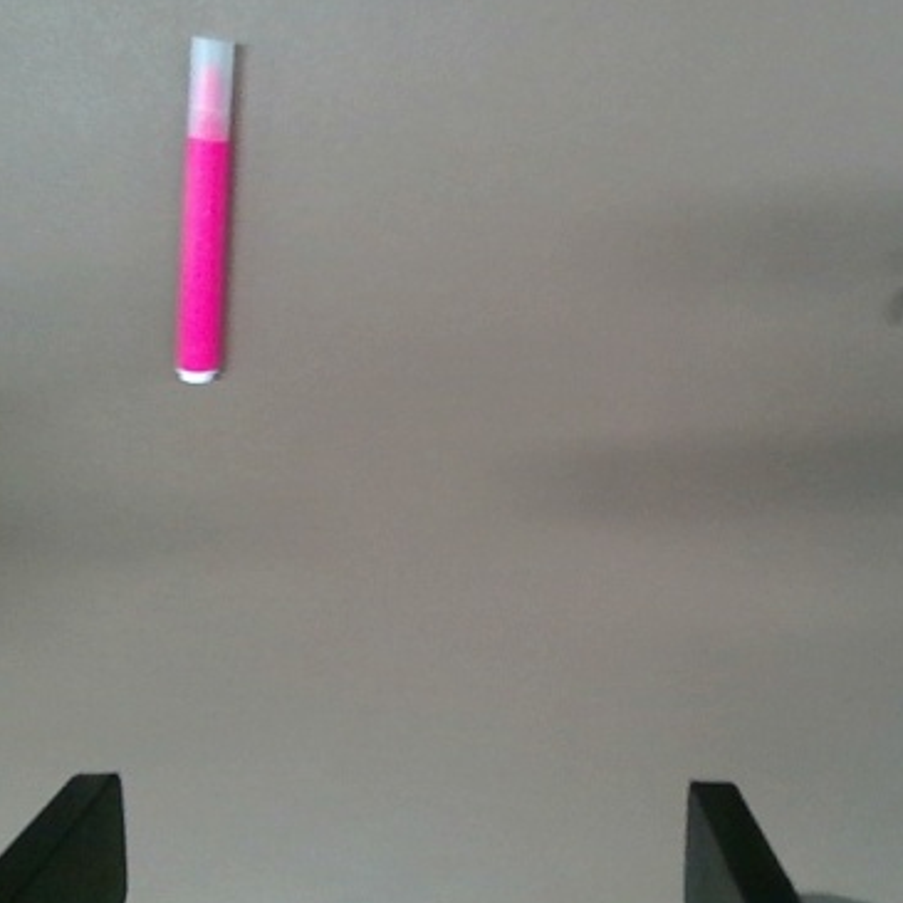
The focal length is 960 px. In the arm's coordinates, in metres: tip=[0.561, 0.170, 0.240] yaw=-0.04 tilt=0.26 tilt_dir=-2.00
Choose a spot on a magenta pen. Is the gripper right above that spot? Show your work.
Magenta pen: pixel (206, 166)
Where the gripper would land: (507, 386)
Offset right in the image ≈ -0.115 m
Offset up in the image ≈ 0.088 m
Image right, in the arm's axes = (cos(yaw), sin(yaw)) = (cos(-0.04), sin(-0.04)) = (0.999, -0.040)
Image up, in the arm's axes = (-sin(yaw), cos(yaw)) = (0.040, 0.999)
Move = offset right * image right + offset up * image up = -0.115 * (0.999, -0.040) + 0.088 * (0.040, 0.999) = (-0.111, 0.093) m
Goal = tip + move = (0.561, 0.170) + (-0.111, 0.093) = (0.450, 0.263) m
Length of the move = sqrt((-0.111)^2 + 0.093^2) = 0.145 m
Lined up (within 0.02 m)? 0.145 >= 0.02, so no
